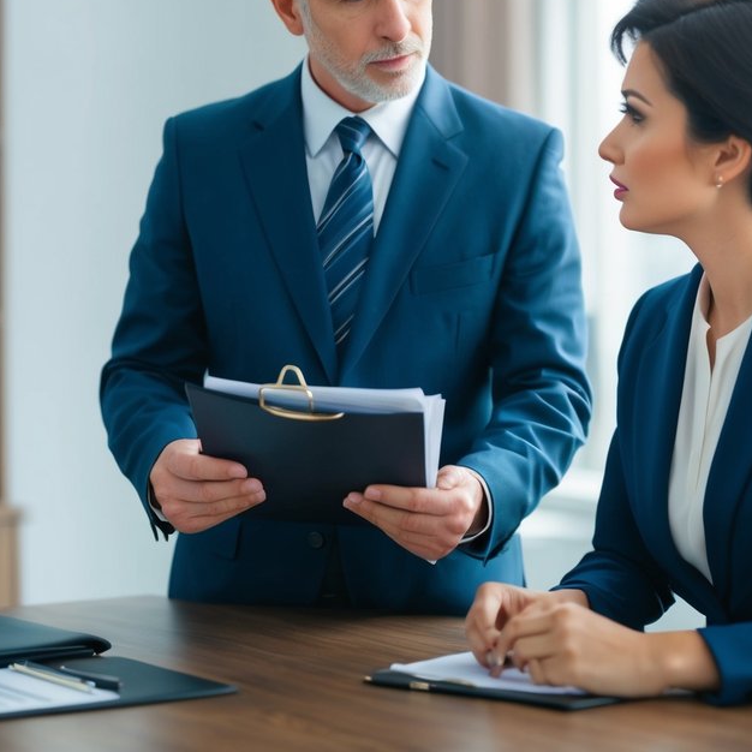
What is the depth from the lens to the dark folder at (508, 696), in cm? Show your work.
Edges: (364, 677), (607, 706)
True size parallel to the image plane ≈ 22.9 cm
Size in the image = √((607 − 364)² + (706 − 677)²) = 245 px
Focal length ≈ 1610 px
Distance = focal length × true size / size in the image = 1610 × 22.9 / 245 = 150.5 cm
